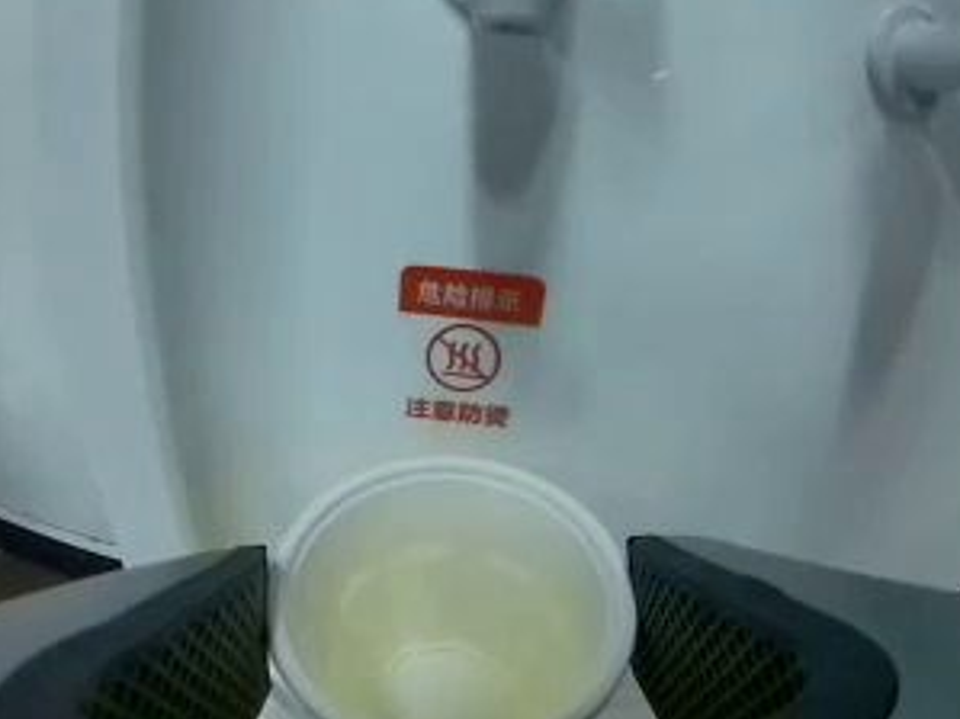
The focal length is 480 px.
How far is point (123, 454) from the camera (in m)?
0.103
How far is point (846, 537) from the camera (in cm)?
13.5
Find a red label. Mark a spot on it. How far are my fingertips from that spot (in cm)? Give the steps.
Where the fingertips would meet: at (479, 539), depth ≈ 11.0 cm
Red label: at (431, 293), depth ≈ 11.1 cm
Forward = object depth - fingertip depth = 11.1 - 11.0 = 0.1 cm
Right of the fingertips ≈ -1.1 cm
Down from the fingertips ≈ -5.9 cm
Straight-line distance = sqrt(forward^2 + right^2 + down^2) = sqrt(0.1^2 + (-1.1)^2 + (-5.9)^2) = 6.0 cm
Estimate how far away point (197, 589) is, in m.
0.072
